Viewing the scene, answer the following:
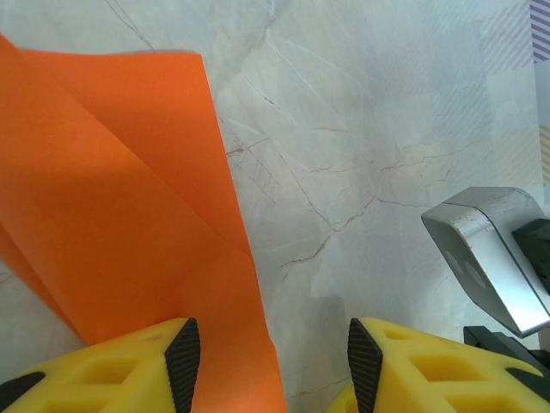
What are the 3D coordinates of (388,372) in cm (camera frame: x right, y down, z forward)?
(2.3, 3.1, 6.4)

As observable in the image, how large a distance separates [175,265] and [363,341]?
0.053 meters

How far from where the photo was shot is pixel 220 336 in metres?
0.105

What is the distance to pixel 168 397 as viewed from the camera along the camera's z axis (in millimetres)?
70

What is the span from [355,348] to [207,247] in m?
0.050

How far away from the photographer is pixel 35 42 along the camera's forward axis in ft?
0.247

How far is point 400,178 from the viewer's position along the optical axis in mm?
185

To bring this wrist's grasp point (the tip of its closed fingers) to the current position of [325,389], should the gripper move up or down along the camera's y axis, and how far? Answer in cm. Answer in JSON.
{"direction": "down", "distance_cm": 4.0}

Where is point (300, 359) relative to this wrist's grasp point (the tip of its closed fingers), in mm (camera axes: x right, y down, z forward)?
(11, 23, 37)

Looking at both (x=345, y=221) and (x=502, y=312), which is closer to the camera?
(x=502, y=312)

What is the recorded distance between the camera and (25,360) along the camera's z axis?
7.3 centimetres

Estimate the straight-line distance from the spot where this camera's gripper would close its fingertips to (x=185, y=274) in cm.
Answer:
3.0

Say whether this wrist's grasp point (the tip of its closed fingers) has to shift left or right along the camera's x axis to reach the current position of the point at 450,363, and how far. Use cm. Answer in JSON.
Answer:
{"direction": "right", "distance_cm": 3.6}

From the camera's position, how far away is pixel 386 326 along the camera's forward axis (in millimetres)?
81

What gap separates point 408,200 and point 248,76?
0.121 meters

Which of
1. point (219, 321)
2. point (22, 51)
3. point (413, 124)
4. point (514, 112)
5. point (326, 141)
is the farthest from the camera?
point (514, 112)

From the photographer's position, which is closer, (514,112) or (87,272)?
(87,272)

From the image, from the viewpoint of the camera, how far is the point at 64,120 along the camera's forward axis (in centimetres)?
7.8

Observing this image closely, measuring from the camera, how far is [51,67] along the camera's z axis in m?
0.077

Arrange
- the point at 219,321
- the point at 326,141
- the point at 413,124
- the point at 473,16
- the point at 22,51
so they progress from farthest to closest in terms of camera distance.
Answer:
the point at 473,16 → the point at 413,124 → the point at 326,141 → the point at 219,321 → the point at 22,51

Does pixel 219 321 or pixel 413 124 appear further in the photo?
pixel 413 124

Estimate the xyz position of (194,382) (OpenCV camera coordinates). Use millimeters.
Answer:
(-20, 47, 90)

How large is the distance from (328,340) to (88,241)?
10.3cm

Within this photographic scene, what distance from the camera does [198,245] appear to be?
0.328 feet

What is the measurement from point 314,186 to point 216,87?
0.181 ft

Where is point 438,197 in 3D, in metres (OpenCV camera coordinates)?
(0.109, -0.007, 0.217)

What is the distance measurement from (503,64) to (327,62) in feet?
0.927
